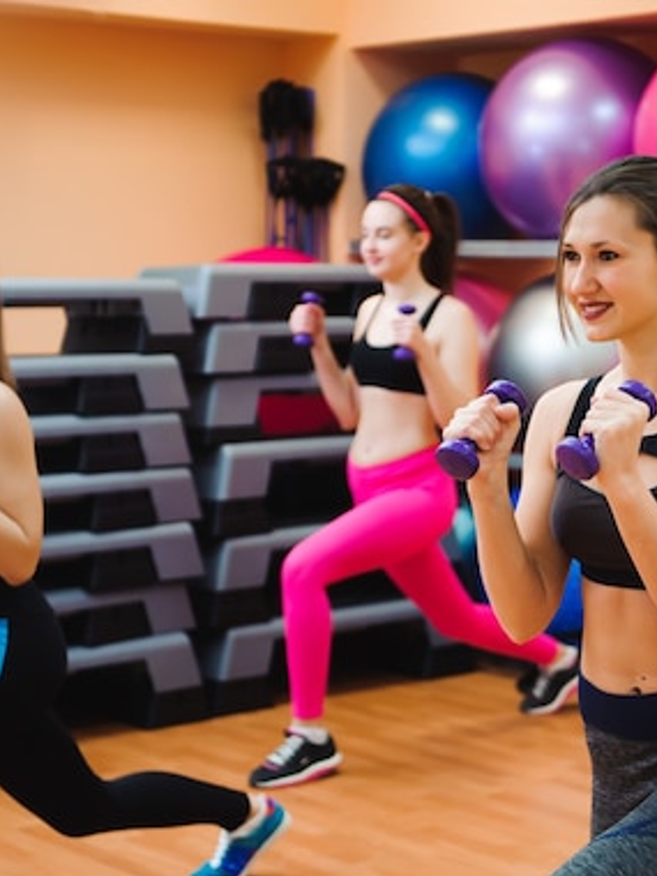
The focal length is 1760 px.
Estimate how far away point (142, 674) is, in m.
5.01
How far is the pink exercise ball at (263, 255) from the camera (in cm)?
565.2
